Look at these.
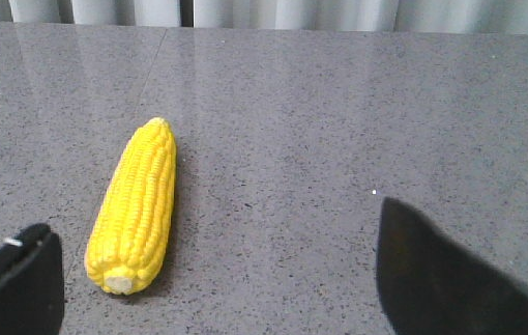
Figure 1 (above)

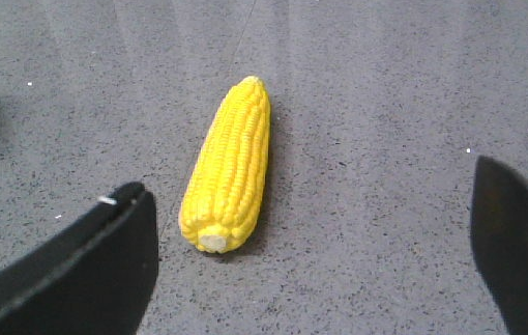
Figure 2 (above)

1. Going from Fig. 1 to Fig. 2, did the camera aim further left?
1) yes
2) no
1
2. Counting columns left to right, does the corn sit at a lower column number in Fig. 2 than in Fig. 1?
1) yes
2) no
2
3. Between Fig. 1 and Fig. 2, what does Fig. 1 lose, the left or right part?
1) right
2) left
2
